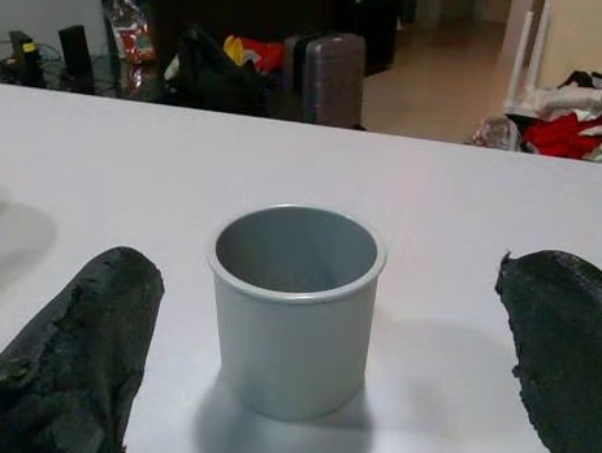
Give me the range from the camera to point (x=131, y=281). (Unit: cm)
About 8.6 centimetres.
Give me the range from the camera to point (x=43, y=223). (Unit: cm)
About 39.8 centimetres.
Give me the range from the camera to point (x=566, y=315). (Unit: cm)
About 8.1 centimetres.
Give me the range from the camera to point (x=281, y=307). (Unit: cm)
About 20.8 centimetres.
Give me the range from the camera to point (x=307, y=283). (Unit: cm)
About 27.6 centimetres.
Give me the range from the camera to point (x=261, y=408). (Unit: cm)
About 24.6 centimetres.
